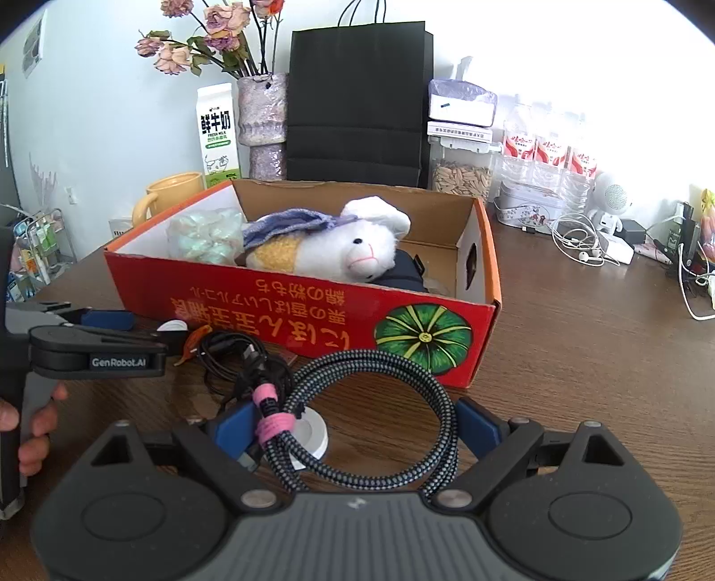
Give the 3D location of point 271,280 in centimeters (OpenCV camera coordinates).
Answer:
(-5.3, -2.6, 19.7)

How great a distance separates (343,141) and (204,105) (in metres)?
0.28

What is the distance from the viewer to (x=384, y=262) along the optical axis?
23.1 cm

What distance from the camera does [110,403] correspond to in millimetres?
190

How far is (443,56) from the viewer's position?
0.45 metres

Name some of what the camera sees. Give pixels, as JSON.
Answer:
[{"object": "coiled braided cable", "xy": [380, 402]}]

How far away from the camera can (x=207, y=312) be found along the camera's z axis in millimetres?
235

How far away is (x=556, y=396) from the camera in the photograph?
20.8 cm

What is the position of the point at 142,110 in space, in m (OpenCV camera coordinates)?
(-0.662, -0.651, 0.700)

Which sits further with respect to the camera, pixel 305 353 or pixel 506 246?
pixel 506 246

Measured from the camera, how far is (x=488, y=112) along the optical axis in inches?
15.61

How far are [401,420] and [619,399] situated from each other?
0.18 meters

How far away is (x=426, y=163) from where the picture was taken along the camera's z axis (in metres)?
0.51

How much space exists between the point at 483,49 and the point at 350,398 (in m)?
0.62

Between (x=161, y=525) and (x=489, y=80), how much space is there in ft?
2.23

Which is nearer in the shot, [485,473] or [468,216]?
[485,473]

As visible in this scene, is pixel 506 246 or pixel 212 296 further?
pixel 506 246

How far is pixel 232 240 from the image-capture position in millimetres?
224
